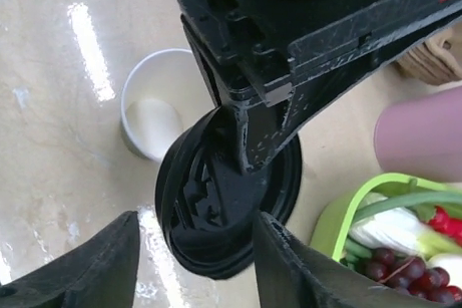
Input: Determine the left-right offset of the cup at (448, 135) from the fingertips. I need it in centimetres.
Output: 25 cm to the right.
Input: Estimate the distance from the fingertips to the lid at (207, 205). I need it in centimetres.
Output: 6 cm.
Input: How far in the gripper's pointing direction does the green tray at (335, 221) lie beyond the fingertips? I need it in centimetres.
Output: 13 cm.
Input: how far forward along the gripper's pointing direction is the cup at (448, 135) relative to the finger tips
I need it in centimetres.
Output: 19 cm.
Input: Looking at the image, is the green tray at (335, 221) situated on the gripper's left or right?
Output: Right.
